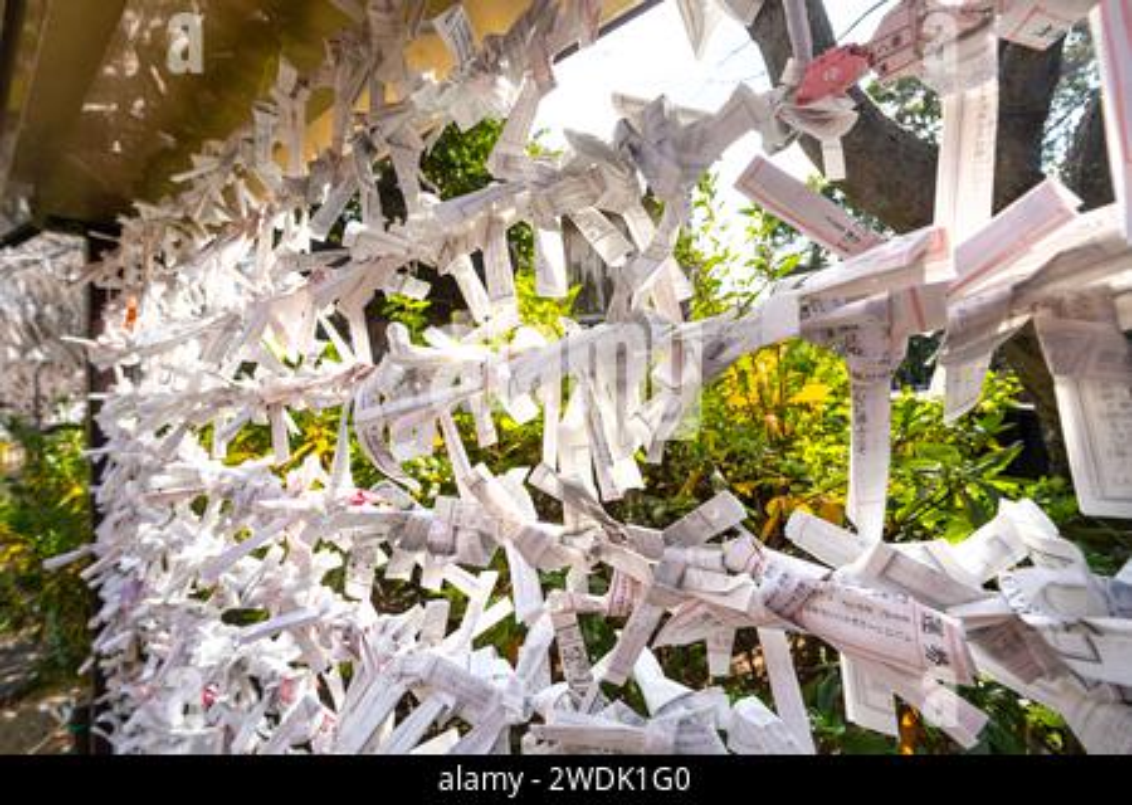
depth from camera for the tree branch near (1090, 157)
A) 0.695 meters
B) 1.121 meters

B

